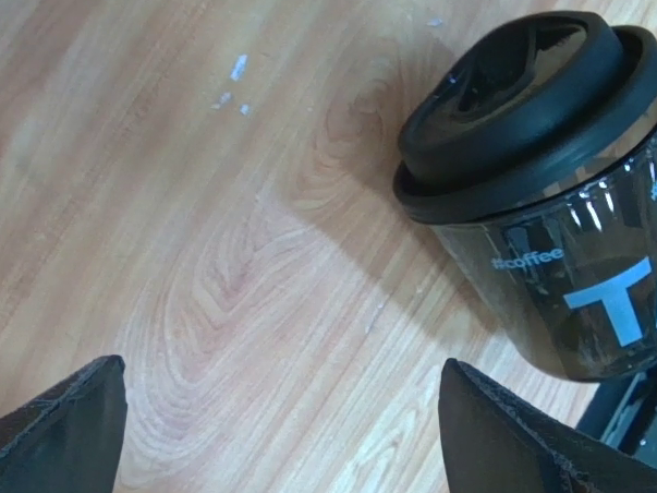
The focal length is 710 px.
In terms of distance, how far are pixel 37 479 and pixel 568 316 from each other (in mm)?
185

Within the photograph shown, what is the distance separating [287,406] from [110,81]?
0.416 feet

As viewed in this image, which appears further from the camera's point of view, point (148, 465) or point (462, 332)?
point (462, 332)

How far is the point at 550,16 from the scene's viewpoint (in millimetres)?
232

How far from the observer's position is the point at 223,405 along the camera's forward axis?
9.64 inches

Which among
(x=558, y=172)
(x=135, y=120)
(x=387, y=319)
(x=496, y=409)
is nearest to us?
(x=496, y=409)

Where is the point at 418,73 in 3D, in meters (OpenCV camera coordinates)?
(0.033, -0.064, 0.269)

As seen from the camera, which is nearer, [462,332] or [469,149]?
[469,149]

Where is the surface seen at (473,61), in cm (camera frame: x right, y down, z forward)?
(4.8, -6.2, 24.6)

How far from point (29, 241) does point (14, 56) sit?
0.182 feet

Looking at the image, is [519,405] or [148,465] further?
[148,465]

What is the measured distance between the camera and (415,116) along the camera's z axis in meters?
0.247

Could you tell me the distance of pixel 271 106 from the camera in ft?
0.804

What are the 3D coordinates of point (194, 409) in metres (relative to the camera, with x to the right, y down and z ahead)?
(-0.047, 0.057, 0.240)

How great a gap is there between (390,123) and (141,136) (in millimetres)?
92

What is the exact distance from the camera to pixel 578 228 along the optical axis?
0.699 feet

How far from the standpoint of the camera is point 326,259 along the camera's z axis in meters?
0.258

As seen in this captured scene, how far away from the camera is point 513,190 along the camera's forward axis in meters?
0.206

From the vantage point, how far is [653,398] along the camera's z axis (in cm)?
34.3

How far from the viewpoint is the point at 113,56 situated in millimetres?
221

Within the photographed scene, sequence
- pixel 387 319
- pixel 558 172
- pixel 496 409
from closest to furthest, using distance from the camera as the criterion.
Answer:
pixel 496 409 → pixel 558 172 → pixel 387 319

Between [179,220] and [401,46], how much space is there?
10.4cm
